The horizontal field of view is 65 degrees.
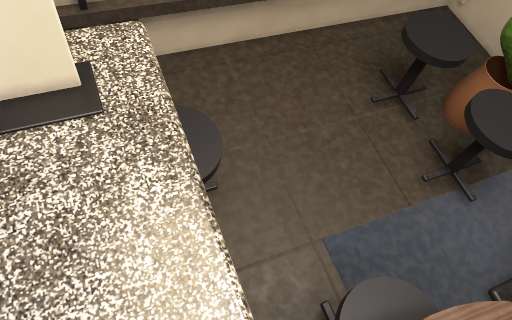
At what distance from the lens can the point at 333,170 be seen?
2151 millimetres

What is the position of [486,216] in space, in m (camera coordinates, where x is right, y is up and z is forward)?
(1.235, -0.303, 2.139)

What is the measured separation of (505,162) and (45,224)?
247.8cm

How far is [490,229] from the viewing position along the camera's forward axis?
6.895ft

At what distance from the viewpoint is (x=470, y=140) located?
2405 mm

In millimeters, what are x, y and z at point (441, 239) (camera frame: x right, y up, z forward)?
(942, -404, 2028)

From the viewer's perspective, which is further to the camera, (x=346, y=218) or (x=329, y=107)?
(x=329, y=107)

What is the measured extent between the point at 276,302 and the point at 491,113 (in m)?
1.281

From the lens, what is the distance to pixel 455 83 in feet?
8.661

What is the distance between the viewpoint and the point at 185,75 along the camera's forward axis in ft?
7.655

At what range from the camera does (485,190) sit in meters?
2.225

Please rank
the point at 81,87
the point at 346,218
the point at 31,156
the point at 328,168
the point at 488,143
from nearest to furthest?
the point at 31,156, the point at 81,87, the point at 488,143, the point at 346,218, the point at 328,168

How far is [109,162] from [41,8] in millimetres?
295

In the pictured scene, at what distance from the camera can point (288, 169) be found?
2112 mm

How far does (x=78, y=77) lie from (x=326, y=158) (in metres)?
1.551

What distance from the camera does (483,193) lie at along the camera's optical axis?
2.213 m

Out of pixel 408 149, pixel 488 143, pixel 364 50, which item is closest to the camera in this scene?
pixel 488 143

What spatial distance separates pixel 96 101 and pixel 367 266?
1.501 metres

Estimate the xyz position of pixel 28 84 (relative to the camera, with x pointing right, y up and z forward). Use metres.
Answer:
(-0.459, 0.152, 0.805)

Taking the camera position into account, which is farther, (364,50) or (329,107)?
(364,50)

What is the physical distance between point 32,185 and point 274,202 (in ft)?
4.488

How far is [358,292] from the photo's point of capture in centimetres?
129.2

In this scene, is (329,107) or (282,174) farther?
(329,107)
